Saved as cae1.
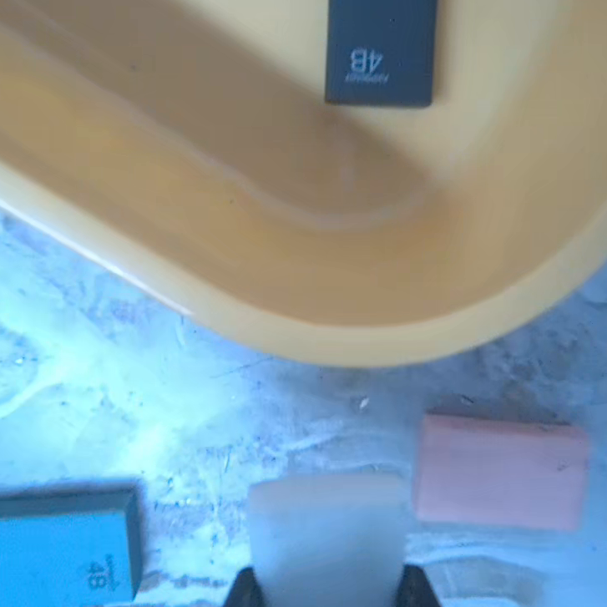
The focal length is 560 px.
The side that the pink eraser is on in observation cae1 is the right.
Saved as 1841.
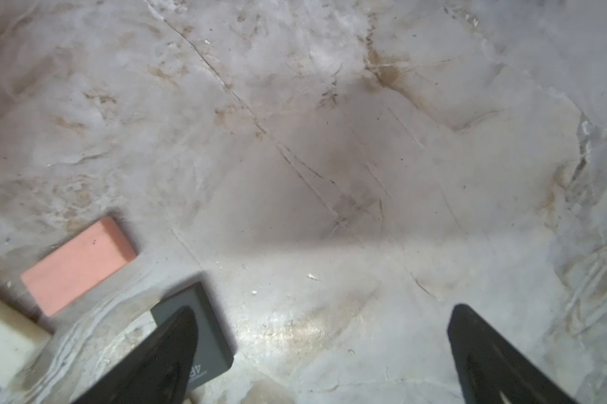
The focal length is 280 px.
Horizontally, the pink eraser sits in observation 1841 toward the left.
